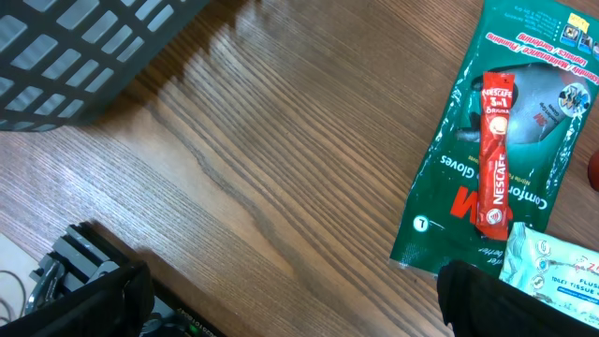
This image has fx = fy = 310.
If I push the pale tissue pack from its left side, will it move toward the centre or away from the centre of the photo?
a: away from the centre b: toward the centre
a
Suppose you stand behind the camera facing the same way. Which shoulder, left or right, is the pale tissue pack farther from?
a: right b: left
b
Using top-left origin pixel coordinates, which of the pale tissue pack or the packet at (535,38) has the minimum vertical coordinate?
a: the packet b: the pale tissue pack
a
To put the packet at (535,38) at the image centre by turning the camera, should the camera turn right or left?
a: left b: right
b
